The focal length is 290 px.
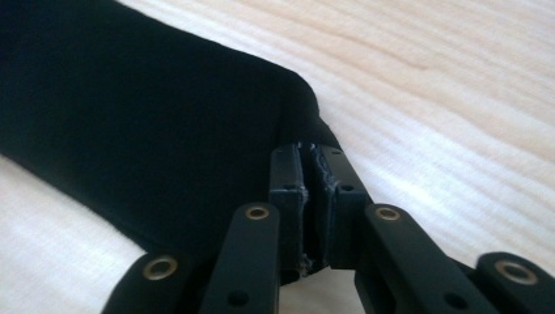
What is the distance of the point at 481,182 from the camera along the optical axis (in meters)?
0.123

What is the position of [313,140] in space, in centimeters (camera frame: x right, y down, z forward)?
(1.3, -0.6, 9.9)

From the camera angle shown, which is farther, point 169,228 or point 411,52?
point 411,52

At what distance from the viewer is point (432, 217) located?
0.118 meters

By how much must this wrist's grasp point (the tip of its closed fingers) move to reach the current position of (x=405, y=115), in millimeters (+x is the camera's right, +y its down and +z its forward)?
(50, -25, 19)

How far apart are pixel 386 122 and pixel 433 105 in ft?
0.084

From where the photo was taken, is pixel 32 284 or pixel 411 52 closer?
pixel 32 284

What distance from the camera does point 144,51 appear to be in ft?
0.402

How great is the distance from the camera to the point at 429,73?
5.46 inches

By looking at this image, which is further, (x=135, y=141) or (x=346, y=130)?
(x=346, y=130)

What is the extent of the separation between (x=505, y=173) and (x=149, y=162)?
0.487ft

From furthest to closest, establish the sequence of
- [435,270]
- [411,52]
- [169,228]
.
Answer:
[411,52] > [169,228] > [435,270]

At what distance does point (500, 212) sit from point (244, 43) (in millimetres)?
137

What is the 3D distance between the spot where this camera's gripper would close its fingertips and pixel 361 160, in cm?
3.1

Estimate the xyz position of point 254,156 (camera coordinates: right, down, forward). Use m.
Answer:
(-0.008, 0.000, 0.100)

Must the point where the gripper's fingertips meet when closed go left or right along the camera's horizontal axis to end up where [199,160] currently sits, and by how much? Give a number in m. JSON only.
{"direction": "left", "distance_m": 0.036}

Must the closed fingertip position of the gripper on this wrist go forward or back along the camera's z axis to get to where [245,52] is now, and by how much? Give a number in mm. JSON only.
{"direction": "forward", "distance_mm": 23}

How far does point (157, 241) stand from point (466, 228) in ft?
0.394

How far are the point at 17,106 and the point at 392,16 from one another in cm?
17.2

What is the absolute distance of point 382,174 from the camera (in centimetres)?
12.2

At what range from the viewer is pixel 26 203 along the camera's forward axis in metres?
0.111

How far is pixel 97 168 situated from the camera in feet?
0.325

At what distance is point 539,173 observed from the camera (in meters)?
0.126

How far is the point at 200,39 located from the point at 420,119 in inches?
4.22

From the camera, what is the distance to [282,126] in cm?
10.3

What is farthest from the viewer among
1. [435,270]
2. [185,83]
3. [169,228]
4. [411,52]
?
[411,52]

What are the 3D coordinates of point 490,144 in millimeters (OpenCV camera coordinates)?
(97, -6, 129)
